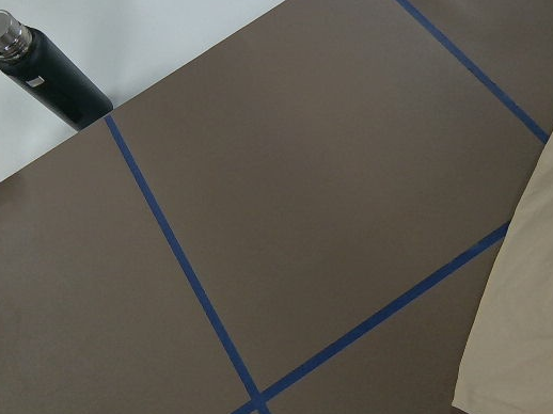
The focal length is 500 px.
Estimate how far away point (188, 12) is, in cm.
83.5
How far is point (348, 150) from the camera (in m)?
0.573
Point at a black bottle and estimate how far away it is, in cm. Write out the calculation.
Position in the image: (27, 54)
Endpoints: (23, 88), (60, 51)
Size in the image = √((60 − 23)² + (88 − 51)²) = 52 px
True size ≈ 6.8 cm
Distance from the camera = focal length × true size / size in the image = 500 × 6.8 / 52 = 65.4 cm
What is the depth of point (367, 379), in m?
0.478
